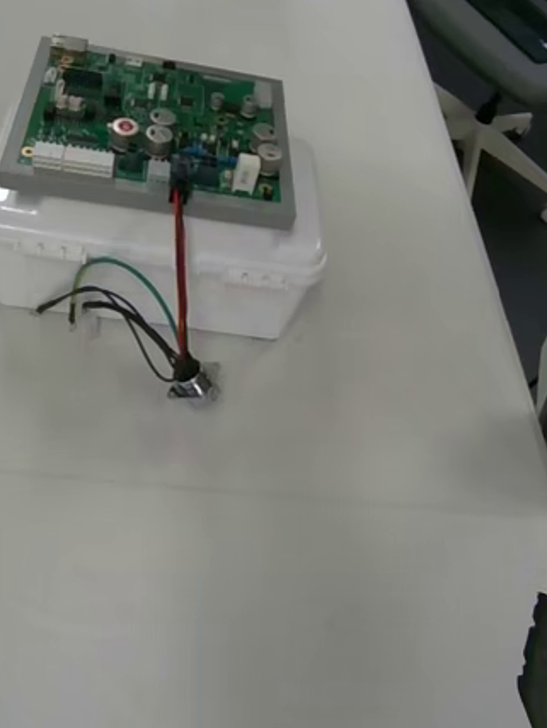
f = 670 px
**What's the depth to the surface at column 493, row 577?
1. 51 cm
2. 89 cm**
1

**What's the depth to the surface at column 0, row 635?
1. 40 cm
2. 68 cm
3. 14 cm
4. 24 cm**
1

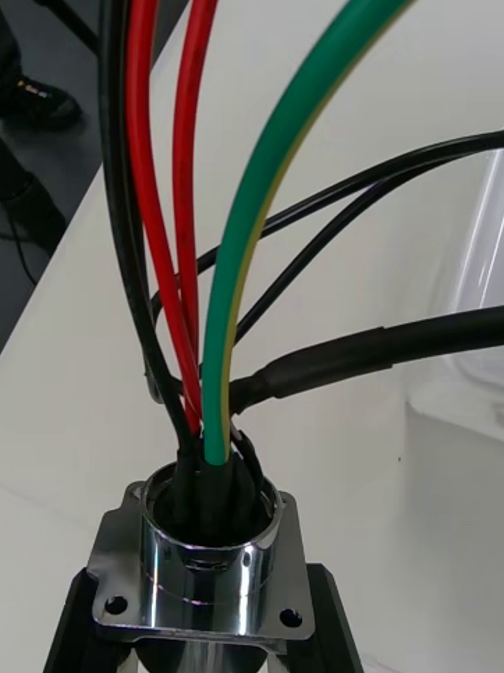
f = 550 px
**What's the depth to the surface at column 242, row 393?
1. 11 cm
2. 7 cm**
1

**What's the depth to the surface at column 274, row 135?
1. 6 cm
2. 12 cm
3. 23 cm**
1

